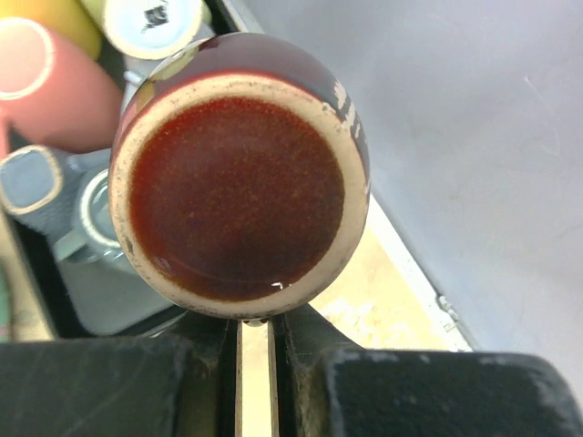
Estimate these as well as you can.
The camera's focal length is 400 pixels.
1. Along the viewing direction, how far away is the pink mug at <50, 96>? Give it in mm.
257 mm
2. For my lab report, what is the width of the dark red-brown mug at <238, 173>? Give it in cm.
4.9 cm
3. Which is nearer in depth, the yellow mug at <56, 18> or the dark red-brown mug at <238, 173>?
the dark red-brown mug
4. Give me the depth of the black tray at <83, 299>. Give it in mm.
327 mm
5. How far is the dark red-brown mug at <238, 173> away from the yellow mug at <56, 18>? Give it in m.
0.314 m
